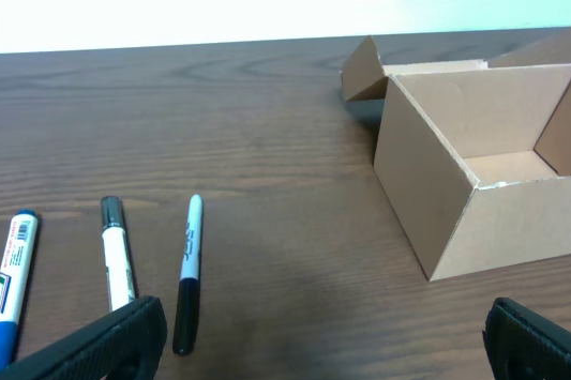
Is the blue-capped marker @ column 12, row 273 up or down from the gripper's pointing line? down
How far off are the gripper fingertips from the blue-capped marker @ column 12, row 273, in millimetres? 253
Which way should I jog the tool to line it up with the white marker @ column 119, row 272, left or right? left
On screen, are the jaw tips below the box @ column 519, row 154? yes
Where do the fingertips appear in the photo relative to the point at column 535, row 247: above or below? below
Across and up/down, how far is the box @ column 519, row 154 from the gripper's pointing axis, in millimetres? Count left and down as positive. (-216, 57)
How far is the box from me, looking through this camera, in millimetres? 380
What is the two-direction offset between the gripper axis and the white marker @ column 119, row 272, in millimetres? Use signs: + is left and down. (140, 82)
